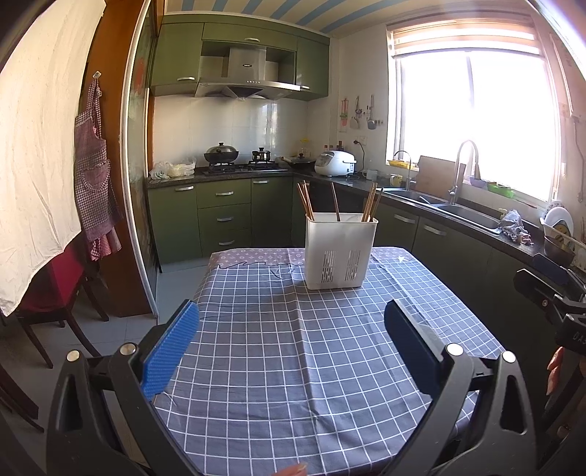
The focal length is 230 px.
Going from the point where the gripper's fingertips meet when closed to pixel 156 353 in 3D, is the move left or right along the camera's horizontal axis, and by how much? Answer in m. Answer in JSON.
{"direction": "left", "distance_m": 0.051}

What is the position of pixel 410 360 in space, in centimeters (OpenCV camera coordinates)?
(5.0, 5.0, 7.5)

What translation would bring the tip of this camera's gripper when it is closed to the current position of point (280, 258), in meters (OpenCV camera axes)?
(-0.030, 0.016, 0.484)

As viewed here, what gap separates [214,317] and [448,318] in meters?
0.474

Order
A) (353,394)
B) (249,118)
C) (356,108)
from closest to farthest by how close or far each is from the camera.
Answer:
(353,394), (356,108), (249,118)

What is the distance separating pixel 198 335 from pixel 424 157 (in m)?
1.721

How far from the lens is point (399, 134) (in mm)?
1610

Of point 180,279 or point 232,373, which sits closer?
point 232,373

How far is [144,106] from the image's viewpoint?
4.297 ft

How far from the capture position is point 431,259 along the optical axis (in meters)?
0.915

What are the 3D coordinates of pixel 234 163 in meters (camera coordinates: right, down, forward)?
(-0.585, -0.797, 2.197)

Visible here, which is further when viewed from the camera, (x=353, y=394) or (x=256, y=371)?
(x=256, y=371)

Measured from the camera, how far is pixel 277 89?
5.777ft

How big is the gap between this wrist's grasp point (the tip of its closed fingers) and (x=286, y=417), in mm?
203

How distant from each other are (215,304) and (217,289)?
0.054m

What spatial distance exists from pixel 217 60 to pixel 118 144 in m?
1.607

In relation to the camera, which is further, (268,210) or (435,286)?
(268,210)

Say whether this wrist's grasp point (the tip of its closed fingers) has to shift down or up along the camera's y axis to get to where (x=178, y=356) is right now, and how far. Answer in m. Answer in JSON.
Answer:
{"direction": "down", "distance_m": 0.018}

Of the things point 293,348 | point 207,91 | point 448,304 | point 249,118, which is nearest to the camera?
point 293,348

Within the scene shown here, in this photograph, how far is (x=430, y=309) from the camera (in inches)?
15.85

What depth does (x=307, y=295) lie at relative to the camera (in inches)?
18.21

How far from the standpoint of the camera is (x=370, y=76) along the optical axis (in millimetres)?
1568

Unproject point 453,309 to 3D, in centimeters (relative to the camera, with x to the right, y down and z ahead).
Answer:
(36.5, 15.8, 39.3)

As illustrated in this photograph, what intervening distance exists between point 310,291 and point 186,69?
6.534 ft

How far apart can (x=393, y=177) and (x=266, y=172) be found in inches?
40.93

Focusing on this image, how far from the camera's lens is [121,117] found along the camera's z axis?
0.766 metres

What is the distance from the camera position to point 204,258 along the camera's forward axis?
6.270ft
